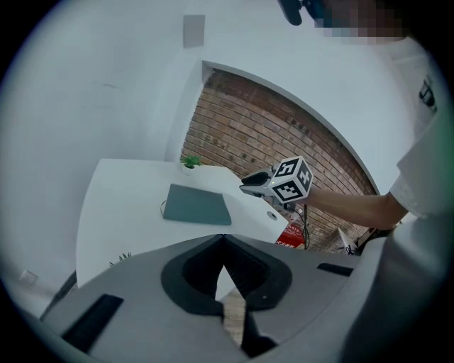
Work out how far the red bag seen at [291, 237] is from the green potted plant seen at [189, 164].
Approximately 1033 mm.

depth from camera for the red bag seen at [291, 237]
Approximately 828 mm.

